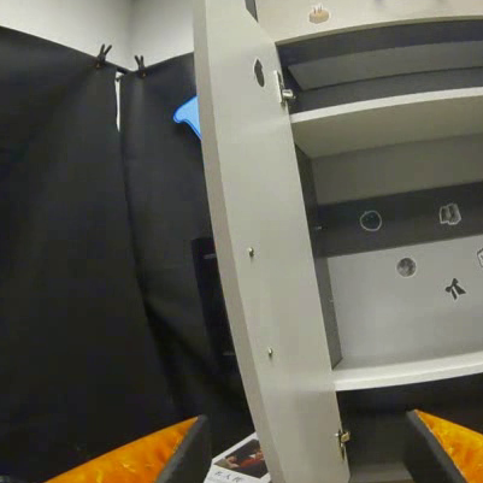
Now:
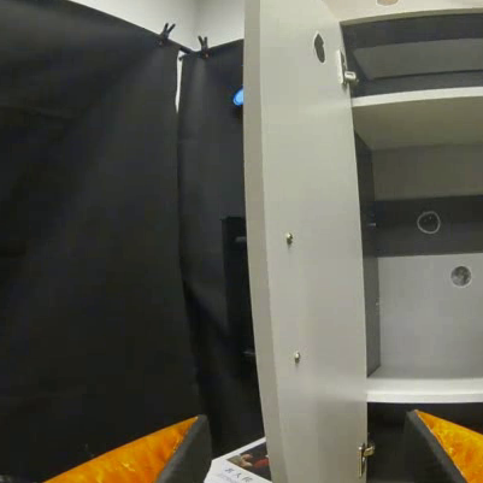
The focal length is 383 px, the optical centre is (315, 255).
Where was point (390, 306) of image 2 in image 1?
[344, 301]
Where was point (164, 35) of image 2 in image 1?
[101, 57]
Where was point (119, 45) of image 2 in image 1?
[60, 70]
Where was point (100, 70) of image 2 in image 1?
[44, 97]
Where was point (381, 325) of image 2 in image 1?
[338, 320]
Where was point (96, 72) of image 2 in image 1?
[40, 100]
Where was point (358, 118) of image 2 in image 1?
[298, 132]
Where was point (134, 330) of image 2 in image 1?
[103, 351]
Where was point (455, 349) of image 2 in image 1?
[411, 336]
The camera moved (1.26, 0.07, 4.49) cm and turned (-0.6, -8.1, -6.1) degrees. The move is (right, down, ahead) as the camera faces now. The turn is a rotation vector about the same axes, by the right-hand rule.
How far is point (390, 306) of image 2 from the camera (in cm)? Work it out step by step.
Match in image 1: (344, 301)
Lens distortion: too large to triangulate
Depth by eye ≈ 75.9 cm
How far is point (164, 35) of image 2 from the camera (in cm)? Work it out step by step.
Match in image 1: (101, 57)
Lens distortion: too large to triangulate
Depth by eye ≈ 91.9 cm
